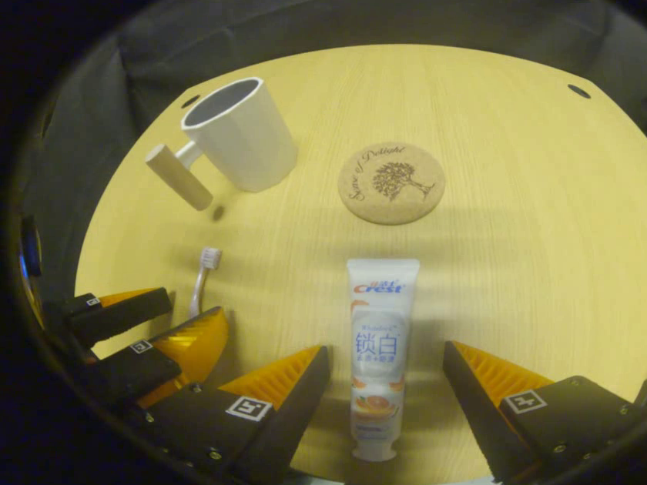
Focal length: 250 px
The distance from the camera to the toothpaste at (379, 354) is 0.125m.
Looking through the camera, the point at (354, 172) is about 0.198m away.
The coaster at (391, 182) sits 0.183m from the camera.
In camera coordinates, the point at (329, 281) has a depth of 0.174m.
Looking at the point at (346, 145) and the point at (370, 79), the camera sits closer to the point at (346, 145).
